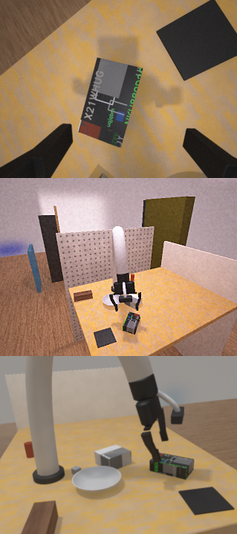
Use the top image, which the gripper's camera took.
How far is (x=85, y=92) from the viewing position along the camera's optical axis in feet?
0.56

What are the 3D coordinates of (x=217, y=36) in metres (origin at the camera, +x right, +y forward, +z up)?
(0.142, 0.138, 0.075)

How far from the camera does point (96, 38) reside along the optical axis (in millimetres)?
170

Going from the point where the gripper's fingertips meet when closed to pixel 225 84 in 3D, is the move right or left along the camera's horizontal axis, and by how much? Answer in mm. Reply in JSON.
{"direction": "right", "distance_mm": 146}

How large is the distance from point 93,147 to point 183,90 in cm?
17.7

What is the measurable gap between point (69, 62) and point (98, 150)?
0.17 meters

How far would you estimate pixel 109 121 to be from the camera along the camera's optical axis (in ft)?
0.42

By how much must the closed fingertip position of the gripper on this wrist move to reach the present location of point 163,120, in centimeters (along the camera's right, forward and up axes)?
(6.3, 6.6, -0.8)

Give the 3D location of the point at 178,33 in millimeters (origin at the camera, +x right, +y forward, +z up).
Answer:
(91, 146, 84)

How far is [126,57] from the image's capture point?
16.1cm

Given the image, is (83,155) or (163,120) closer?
(163,120)

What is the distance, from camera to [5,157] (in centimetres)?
19.8

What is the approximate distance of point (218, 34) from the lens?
137 millimetres

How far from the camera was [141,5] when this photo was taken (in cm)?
15.9

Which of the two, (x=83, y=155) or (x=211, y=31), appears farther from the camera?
(x=83, y=155)

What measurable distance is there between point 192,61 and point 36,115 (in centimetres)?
29.0

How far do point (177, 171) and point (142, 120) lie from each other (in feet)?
0.30

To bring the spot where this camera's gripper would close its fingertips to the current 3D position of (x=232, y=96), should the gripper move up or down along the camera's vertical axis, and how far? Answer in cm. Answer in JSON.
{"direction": "up", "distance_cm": 3.1}

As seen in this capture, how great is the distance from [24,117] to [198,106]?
1.026ft

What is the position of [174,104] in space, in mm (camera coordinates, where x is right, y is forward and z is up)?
(87, 149, -23)

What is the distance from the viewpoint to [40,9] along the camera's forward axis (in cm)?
115.1

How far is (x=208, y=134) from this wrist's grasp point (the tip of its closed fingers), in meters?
0.14

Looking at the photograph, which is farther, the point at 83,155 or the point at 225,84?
the point at 83,155

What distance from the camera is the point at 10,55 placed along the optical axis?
121.1 centimetres

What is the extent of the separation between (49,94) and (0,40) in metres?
1.87
